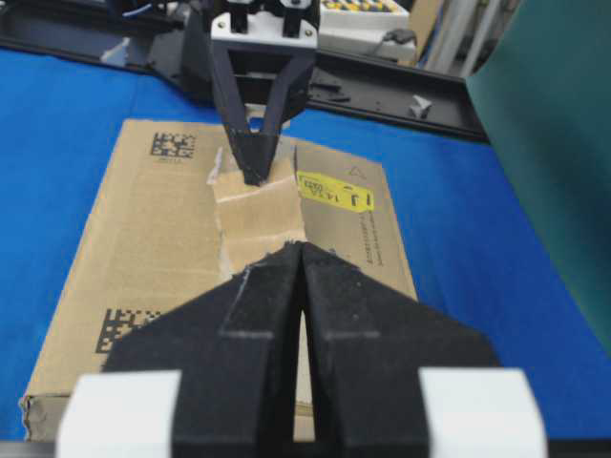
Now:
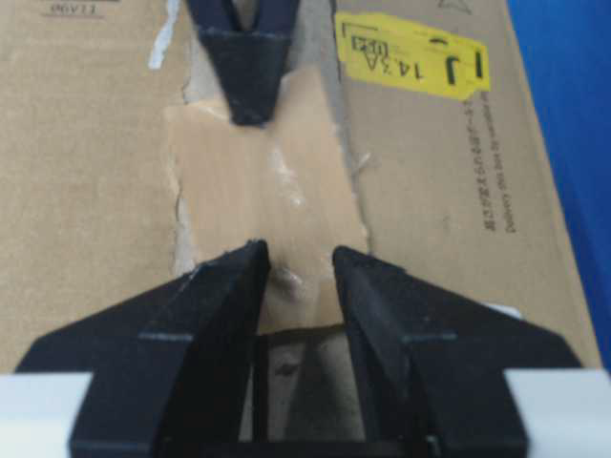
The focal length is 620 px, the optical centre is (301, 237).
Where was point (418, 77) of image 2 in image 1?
[337, 200]
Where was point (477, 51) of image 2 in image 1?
[368, 194]
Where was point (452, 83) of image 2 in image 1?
[354, 205]
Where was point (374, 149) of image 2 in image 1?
[314, 225]
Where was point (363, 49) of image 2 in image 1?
[310, 186]
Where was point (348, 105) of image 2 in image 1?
[302, 207]
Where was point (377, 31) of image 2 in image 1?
[317, 180]
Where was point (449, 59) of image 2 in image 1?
[353, 195]
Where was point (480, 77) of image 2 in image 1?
[369, 204]
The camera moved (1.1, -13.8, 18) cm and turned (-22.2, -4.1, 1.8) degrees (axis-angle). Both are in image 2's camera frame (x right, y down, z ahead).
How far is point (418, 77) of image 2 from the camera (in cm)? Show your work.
Match in image 1: (337, 200)
Lens distortion: small
Without the rotation = (337, 200) rotated by (22.2, 4.1, -1.8) degrees = (383, -64)
Disparity in y = -64 - 77 = -141 px
Pixels from centre = -64 - 237 = -301 px
Depth = (focal length · move down - pixels from centre · move ahead) / disparity = (620 · (-13.8) - (-301) · 18) / (-141) = (-8556 - (-5418)) / (-141) = -3138 / (-141) = 22.3 cm
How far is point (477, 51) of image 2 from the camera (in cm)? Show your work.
Match in image 1: (368, 194)
Lens distortion: small
Without the rotation = (368, 194) rotated by (22.2, 4.1, -1.8) degrees = (418, -73)
Disparity in y = -73 - 51 = -124 px
Pixels from centre = -73 - 237 = -310 px
Depth = (focal length · move down - pixels from centre · move ahead) / disparity = (620 · (-13.8) - (-310) · 18) / (-124) = (-8556 - (-5580)) / (-124) = -2976 / (-124) = 24.0 cm
